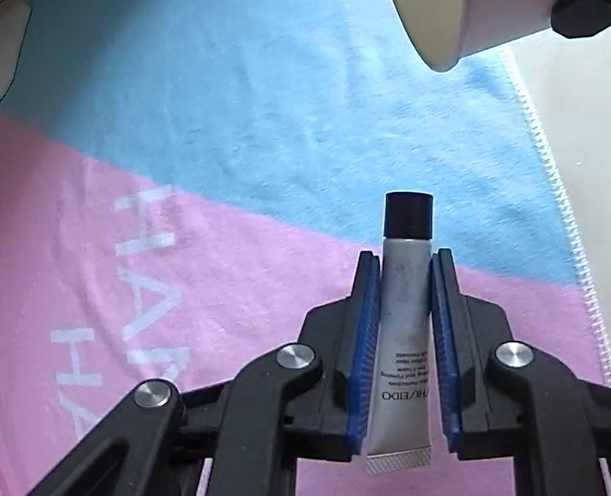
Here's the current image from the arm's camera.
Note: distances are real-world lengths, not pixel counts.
What is the Euclidean distance between the spot at (139,120) and the spot at (65,168)? Reply in plain English. -> Approximately 6.9 centimetres.
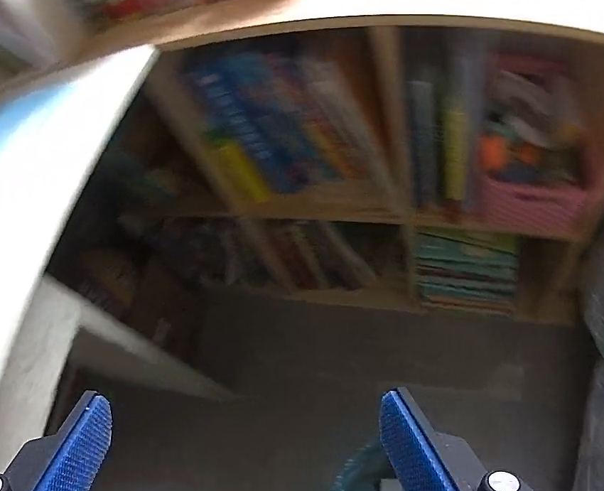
What is the Euclidean distance between the spot at (397,240) and the spot at (564,399)? Reply in plain English. -> Approximately 54.7 centimetres.
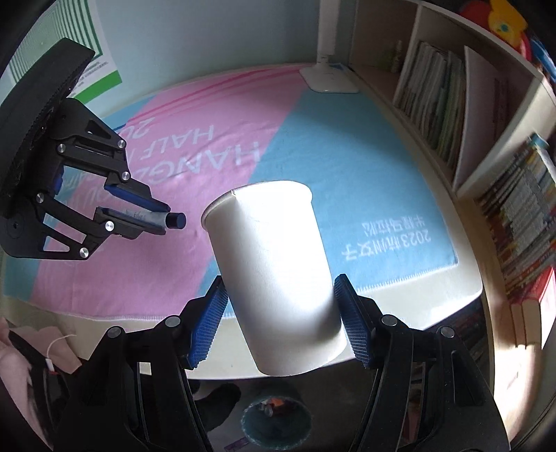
What is the Euclidean distance between the spot at (336,253) and the spot at (295,61)? Reply in plain English. -> Approximately 57.9 centimetres.
